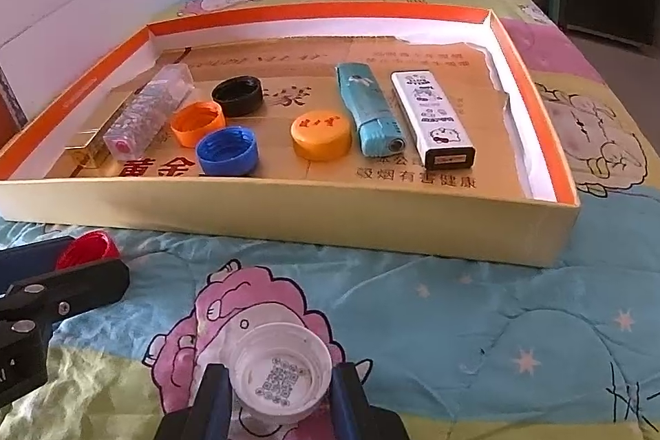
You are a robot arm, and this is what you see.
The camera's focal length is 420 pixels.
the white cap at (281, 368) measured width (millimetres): 31
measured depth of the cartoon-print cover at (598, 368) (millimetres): 115
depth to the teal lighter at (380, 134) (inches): 7.4
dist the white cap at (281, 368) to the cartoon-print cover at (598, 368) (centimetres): 11.2
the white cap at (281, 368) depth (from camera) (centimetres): 12.7
